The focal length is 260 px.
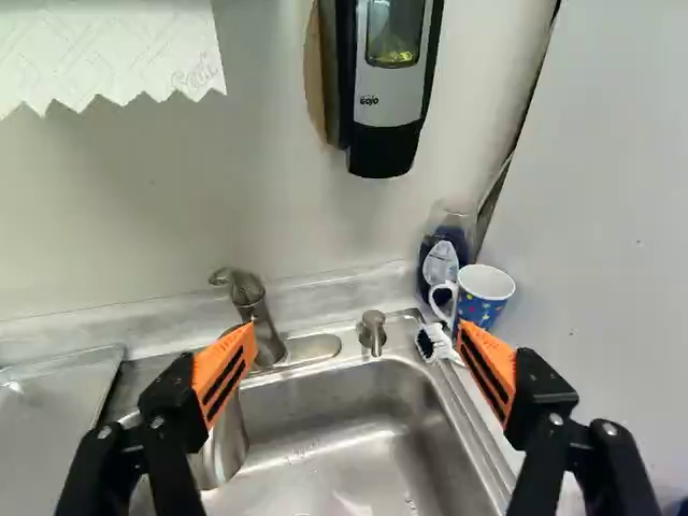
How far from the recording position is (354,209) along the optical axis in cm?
45.1

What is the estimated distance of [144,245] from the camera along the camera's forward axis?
400 millimetres

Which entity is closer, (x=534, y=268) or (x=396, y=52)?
(x=396, y=52)

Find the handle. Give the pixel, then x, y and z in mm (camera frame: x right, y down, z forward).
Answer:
[432,298], at (142, 55, 464)

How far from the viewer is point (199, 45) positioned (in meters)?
0.150

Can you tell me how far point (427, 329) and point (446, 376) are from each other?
85 millimetres

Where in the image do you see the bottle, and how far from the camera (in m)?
(441, 255), 0.455 m

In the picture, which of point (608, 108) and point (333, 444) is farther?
point (333, 444)

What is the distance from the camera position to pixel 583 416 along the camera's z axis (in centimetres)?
32.9

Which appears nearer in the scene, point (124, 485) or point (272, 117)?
point (124, 485)

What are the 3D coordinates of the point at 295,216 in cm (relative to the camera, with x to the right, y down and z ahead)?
(-10.0, -8.7, 43.3)

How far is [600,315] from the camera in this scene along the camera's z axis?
297 mm

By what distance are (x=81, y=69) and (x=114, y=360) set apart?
503mm

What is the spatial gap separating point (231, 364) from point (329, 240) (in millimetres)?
346

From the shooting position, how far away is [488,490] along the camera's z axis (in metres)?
0.320

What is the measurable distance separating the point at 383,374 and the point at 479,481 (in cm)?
20.4

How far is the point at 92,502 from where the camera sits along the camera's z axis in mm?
76

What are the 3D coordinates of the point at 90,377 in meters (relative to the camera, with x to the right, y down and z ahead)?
(-0.457, 0.191, 0.432)

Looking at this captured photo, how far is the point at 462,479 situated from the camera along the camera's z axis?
370mm
